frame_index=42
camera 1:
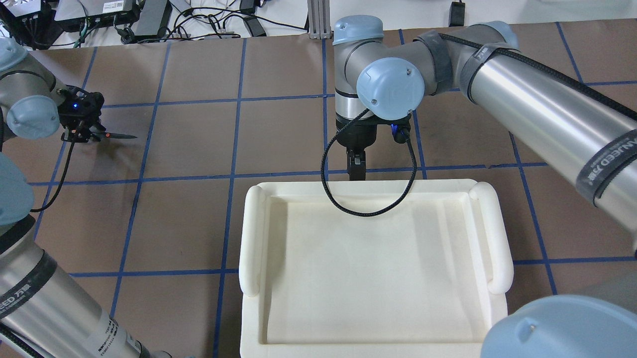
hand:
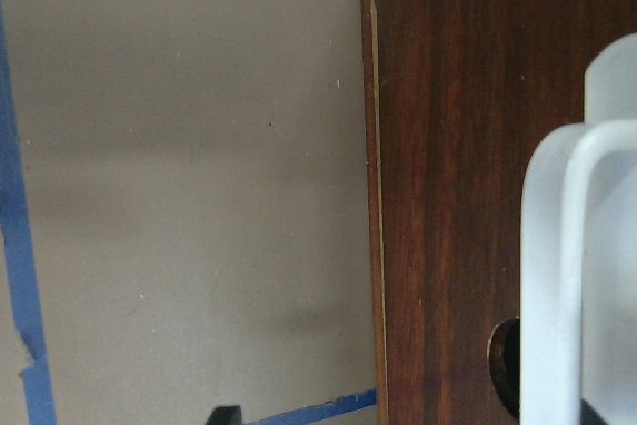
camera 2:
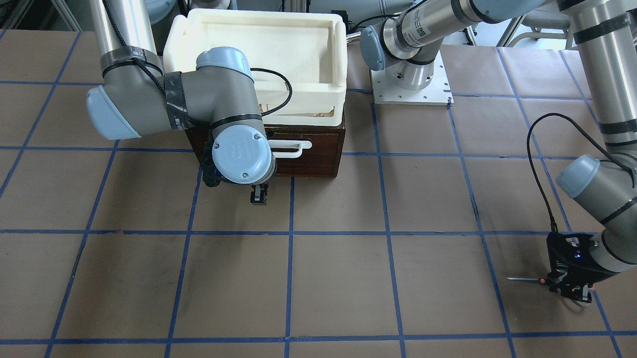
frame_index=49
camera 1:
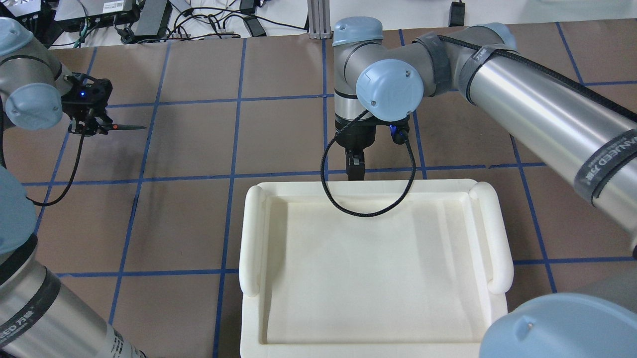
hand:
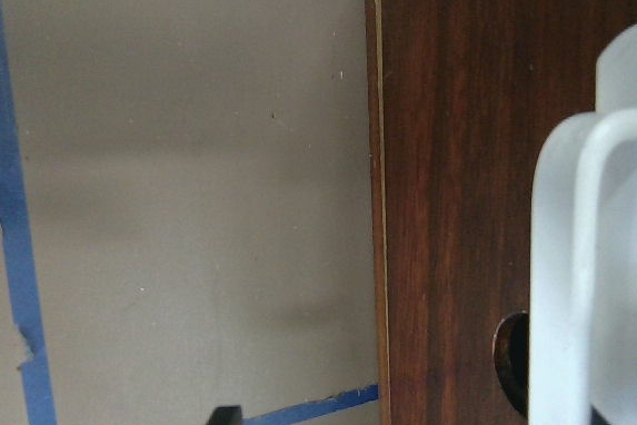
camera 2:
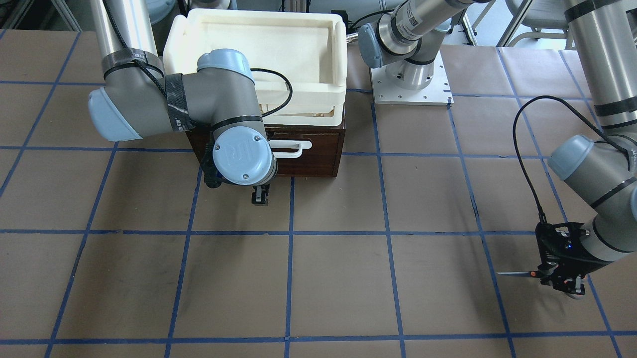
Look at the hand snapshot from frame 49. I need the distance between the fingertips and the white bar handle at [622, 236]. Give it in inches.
Something like 3.3 inches.

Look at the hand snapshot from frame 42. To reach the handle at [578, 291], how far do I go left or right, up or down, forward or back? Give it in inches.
1.5 inches to the right, 1.9 inches up and 1.5 inches back to reach the handle at [578, 291].

